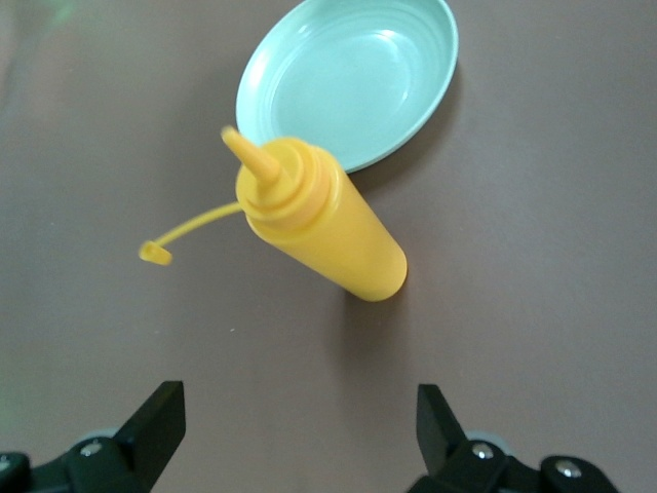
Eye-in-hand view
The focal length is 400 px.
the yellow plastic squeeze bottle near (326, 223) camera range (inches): 6.4
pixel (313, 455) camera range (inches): 10.3
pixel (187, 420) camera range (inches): 12.4
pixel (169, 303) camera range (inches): 14.2
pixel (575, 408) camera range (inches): 8.6
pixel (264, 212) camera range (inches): 6.2
